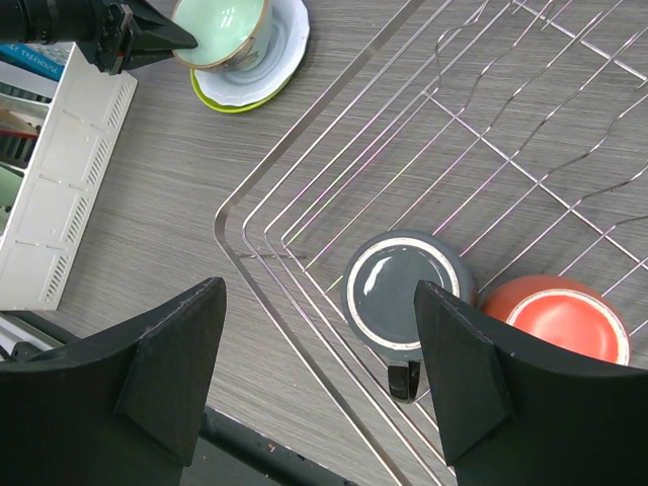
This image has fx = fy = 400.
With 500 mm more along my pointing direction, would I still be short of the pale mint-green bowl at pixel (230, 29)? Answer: no
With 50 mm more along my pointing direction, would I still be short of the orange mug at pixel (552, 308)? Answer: no
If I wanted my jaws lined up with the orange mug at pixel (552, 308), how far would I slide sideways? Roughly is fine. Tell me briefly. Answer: Roughly 120 mm right for the orange mug at pixel (552, 308).
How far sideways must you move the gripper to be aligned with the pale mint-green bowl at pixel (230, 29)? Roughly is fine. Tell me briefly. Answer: Something like 102 mm left.
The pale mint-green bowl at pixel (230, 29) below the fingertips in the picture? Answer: No.
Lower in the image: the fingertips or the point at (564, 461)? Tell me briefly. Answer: The point at (564, 461) is lower in the image.
